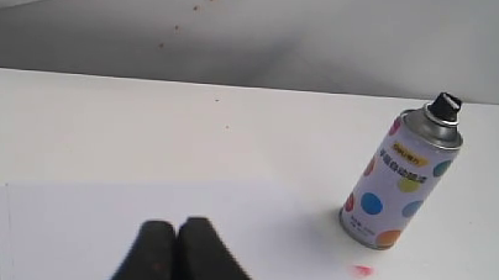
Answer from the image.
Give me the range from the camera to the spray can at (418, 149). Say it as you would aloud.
Five hundred forty millimetres.
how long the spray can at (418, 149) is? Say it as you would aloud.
One hundred sixty-seven millimetres.
